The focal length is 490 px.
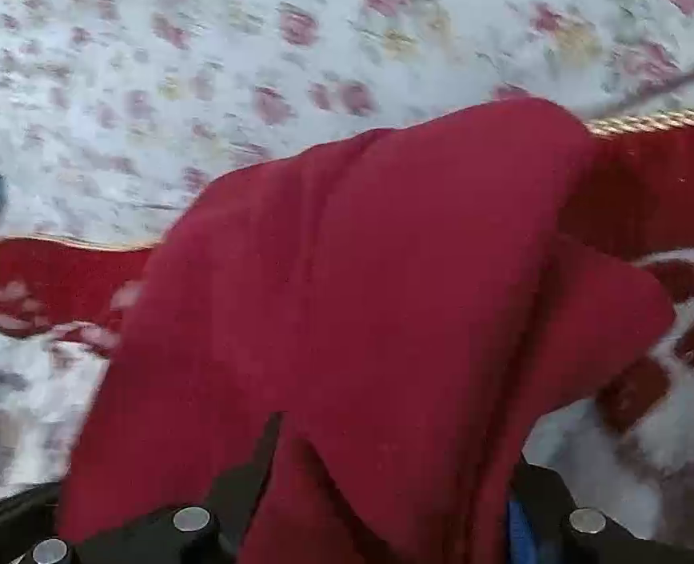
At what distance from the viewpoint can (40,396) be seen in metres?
0.463

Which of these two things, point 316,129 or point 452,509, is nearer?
point 452,509

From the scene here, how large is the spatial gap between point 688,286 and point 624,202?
6.4 cm

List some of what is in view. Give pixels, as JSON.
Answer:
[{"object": "garment", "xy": [376, 323]}]

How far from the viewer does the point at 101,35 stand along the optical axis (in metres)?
0.395

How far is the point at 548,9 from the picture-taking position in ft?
0.652

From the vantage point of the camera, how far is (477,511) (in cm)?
8.6

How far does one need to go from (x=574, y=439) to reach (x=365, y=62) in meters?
0.226

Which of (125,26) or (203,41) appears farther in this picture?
(125,26)

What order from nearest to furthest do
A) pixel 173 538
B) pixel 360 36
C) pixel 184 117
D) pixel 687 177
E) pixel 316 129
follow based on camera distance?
pixel 173 538, pixel 687 177, pixel 360 36, pixel 316 129, pixel 184 117

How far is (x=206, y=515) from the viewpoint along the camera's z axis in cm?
7.7

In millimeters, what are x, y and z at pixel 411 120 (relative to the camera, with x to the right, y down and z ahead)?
(36, -94, 273)

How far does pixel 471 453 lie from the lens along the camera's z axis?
0.087 meters

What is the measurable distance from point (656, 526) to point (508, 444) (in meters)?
0.065

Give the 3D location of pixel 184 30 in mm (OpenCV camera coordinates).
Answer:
(-126, -190, 324)

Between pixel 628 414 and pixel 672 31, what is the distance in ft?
0.580

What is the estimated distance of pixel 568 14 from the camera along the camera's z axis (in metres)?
0.195

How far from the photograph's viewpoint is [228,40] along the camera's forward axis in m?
0.305
